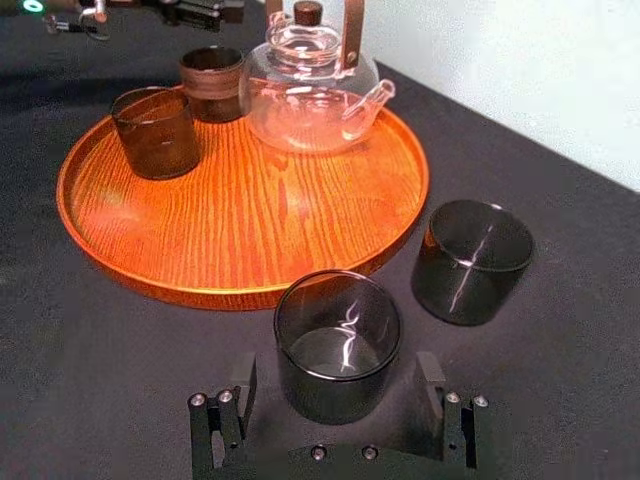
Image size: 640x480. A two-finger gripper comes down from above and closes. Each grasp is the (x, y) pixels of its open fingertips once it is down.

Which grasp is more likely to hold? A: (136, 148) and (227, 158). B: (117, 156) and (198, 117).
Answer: B

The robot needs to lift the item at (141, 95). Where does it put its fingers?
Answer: [[107, 144], [206, 125]]

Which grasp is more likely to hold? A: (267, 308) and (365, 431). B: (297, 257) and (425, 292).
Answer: A

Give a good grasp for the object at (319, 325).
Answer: [[262, 356], [407, 373]]

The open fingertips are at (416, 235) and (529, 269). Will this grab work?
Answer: Yes

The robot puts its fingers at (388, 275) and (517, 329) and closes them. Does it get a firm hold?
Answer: No

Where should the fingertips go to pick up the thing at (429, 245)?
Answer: [[408, 237], [534, 288]]

